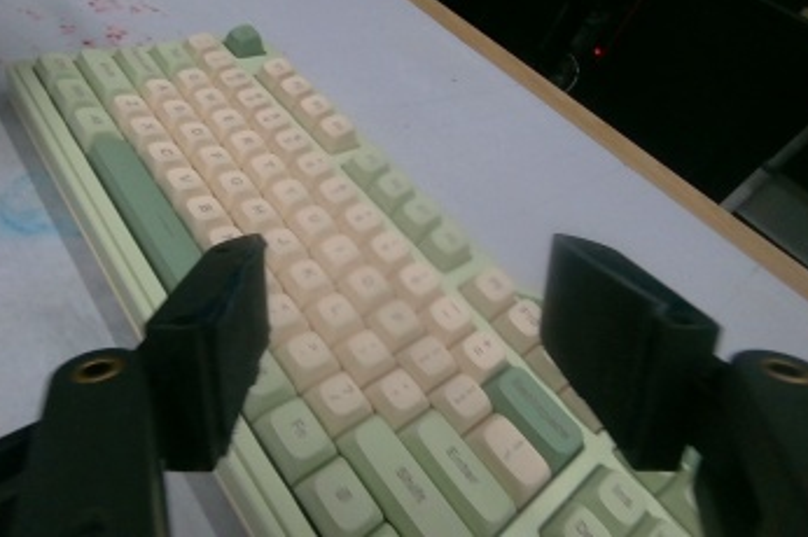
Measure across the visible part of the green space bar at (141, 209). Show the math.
Real span: about 1.7 cm
Edges: (125, 219), (163, 196)
Span in the image = sqrt((163 - 125)^2 + (219 - 196)^2) = 44 px
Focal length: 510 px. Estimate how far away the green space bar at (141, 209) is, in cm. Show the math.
Distance from the camera = focal length * real span / span in the image = 510 * 1.7 / 44 = 19.7 cm
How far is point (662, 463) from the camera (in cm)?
7.6
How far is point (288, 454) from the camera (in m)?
0.150
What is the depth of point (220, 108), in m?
0.256
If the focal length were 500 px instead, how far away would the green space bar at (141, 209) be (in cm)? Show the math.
Distance from the camera = focal length * real span / span in the image = 500 * 1.7 / 44 = 19.3 cm
